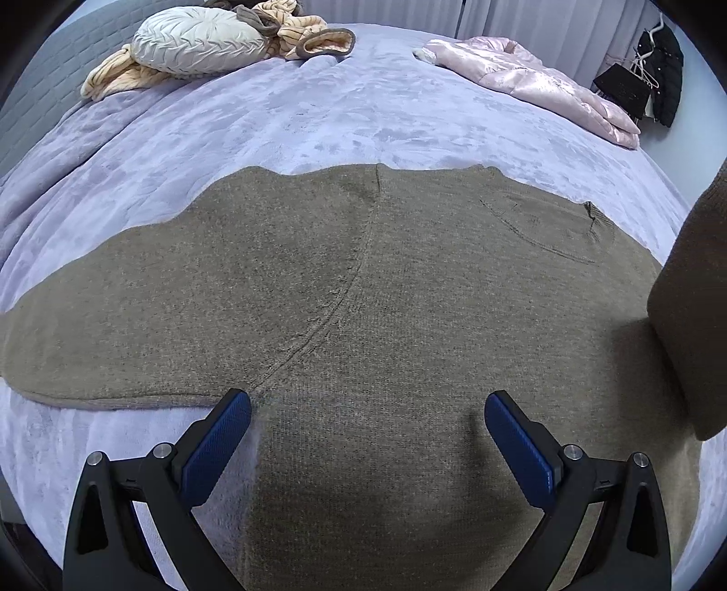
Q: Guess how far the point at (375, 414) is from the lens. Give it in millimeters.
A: 119 mm
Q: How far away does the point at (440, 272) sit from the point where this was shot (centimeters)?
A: 16.0 cm
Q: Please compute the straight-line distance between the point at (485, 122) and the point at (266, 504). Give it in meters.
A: 0.422 m
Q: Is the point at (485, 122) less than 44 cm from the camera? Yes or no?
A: Yes
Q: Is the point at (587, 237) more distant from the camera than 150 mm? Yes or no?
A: Yes
